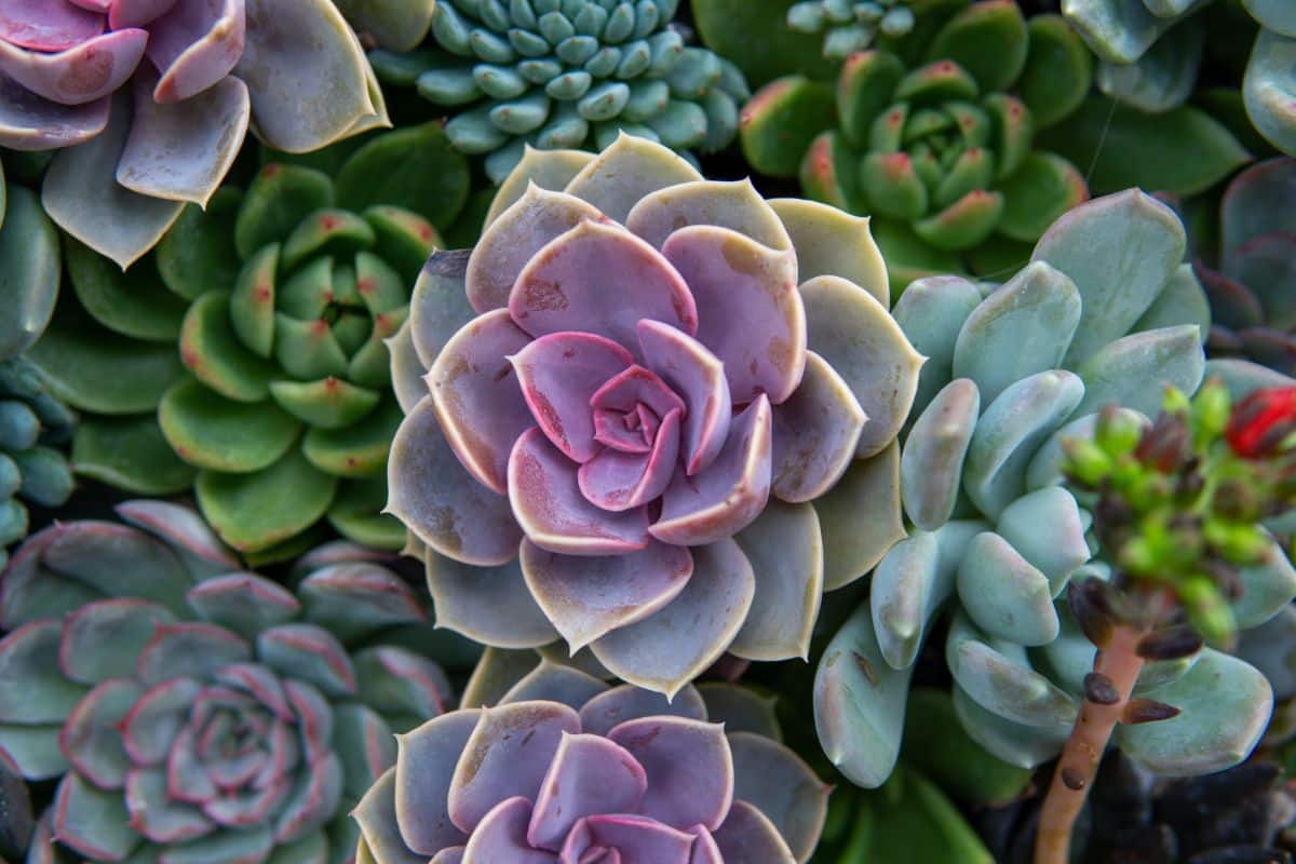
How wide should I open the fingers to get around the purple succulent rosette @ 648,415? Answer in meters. 0.11 meters
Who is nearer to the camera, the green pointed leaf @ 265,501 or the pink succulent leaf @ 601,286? the pink succulent leaf
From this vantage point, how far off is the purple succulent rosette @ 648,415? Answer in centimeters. 36 centimeters
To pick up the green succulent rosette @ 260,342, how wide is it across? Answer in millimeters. 103 millimeters
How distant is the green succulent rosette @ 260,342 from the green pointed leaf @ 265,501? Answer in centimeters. 4 centimeters
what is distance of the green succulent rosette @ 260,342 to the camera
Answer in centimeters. 41 centimeters
